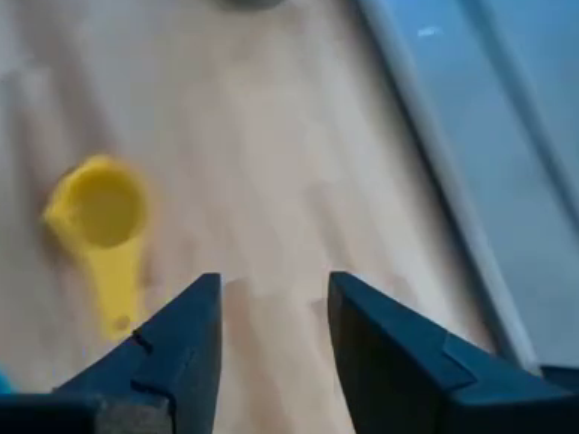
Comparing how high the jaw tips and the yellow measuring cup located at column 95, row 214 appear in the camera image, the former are lower.
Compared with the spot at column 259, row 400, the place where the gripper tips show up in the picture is higher.
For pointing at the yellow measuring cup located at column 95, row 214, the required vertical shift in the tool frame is down.
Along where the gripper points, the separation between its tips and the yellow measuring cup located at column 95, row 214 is 11.4 in.
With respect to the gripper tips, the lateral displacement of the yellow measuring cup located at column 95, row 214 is 5.1 in left.
